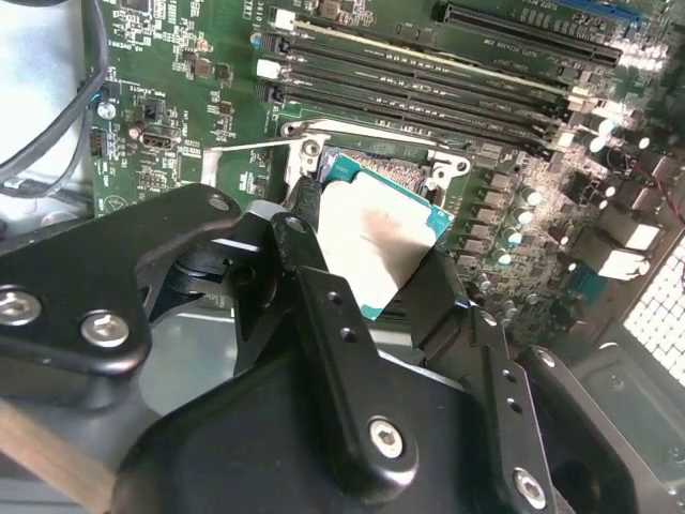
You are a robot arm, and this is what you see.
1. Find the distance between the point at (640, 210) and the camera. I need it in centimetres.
Approximately 23.8 cm
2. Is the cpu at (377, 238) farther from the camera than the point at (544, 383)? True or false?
True
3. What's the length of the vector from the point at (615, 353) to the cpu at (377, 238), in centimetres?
Approximately 19.2 cm
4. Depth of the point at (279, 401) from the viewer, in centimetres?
Approximately 6.8 cm
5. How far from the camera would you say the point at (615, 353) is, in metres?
Approximately 0.247 m
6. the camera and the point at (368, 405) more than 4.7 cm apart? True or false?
True
